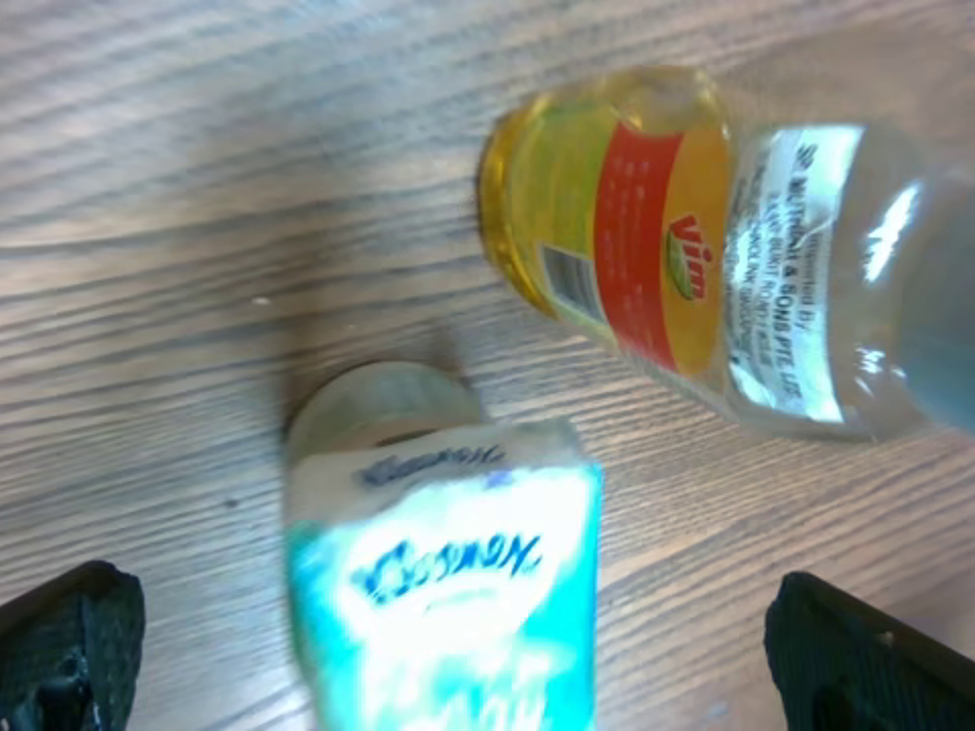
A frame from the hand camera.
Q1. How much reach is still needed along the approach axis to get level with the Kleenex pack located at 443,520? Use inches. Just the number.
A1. 0.4

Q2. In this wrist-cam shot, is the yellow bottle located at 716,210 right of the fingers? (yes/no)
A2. Yes

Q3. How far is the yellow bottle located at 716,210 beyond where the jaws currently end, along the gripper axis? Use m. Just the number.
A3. 0.021

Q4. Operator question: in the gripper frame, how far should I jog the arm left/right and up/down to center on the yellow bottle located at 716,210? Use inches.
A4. right 1.5 / up 2.0

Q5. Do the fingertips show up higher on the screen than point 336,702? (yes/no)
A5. Yes

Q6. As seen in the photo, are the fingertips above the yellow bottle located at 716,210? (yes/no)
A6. No

